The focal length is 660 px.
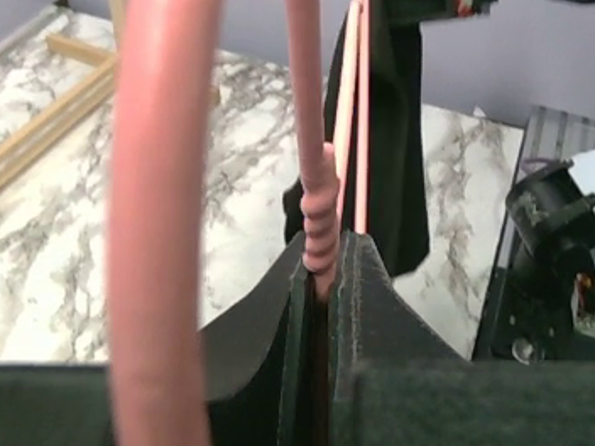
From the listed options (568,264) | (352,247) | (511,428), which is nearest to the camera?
(511,428)

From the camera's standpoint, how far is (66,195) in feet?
2.531

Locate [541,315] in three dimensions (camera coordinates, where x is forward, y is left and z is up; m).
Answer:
(0.654, -0.245, -0.093)

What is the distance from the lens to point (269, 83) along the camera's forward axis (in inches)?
36.02

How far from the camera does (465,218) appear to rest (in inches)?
29.69

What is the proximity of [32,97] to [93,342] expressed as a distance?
1.307 ft

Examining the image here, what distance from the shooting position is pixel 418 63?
1.545ft

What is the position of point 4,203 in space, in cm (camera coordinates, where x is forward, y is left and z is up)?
(76.1, 32.1, 2.3)

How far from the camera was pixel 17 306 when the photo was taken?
0.673m

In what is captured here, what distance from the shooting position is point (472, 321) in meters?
0.663

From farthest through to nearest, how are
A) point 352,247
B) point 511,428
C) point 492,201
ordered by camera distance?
1. point 492,201
2. point 352,247
3. point 511,428

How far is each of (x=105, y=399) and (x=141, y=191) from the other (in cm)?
1.4

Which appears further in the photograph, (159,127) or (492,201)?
(492,201)

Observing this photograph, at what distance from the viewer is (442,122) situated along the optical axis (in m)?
0.869

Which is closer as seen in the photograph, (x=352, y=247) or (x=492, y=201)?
(x=352, y=247)

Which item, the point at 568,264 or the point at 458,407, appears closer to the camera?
the point at 458,407

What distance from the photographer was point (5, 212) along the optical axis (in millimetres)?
753

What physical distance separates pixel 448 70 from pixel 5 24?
0.639 m

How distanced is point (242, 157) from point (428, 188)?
0.751 ft

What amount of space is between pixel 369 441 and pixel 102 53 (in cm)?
96.2

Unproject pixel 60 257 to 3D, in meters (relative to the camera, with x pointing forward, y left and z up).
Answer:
(0.713, 0.243, -0.034)

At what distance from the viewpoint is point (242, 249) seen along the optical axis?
72.1 cm

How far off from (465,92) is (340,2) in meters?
0.215
